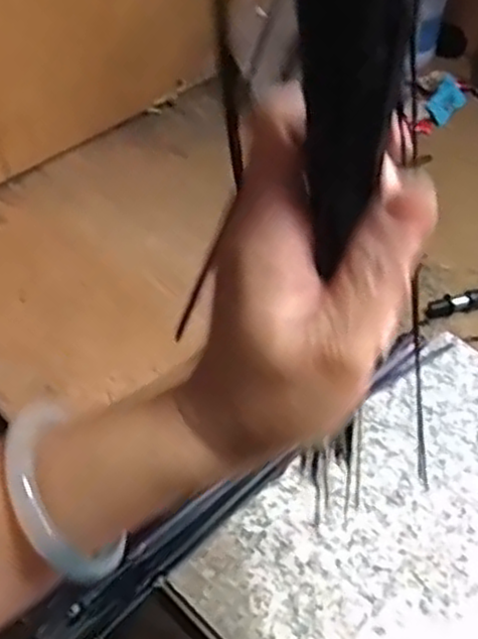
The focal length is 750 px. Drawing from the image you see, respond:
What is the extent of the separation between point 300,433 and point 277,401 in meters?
0.016

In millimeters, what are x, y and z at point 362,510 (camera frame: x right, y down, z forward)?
(72, 111, 425)

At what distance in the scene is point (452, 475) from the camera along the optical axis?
0.442 metres

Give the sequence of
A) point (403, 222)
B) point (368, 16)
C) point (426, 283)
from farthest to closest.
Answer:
point (426, 283) > point (403, 222) > point (368, 16)

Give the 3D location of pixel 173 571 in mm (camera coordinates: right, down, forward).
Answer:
(-36, 137, 402)

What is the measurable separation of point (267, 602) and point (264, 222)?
24.5 cm

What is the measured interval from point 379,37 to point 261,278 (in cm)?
7.4

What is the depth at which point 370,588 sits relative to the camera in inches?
15.56

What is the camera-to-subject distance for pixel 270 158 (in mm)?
222

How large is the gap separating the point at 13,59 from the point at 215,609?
0.431 m

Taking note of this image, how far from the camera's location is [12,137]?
24.95 inches

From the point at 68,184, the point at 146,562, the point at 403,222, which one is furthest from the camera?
the point at 68,184

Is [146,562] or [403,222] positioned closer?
[403,222]

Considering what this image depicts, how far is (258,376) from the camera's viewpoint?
0.763 feet

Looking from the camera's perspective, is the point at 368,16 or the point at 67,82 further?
the point at 67,82

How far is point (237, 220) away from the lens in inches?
9.08

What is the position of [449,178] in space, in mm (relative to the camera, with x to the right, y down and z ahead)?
(187, -124, 665)

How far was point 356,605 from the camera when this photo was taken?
1.276 feet

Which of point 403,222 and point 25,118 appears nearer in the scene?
point 403,222

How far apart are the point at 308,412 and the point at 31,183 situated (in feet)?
1.632

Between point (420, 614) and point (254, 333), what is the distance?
238mm

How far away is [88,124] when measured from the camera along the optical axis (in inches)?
26.58

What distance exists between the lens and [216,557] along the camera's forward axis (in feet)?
1.339
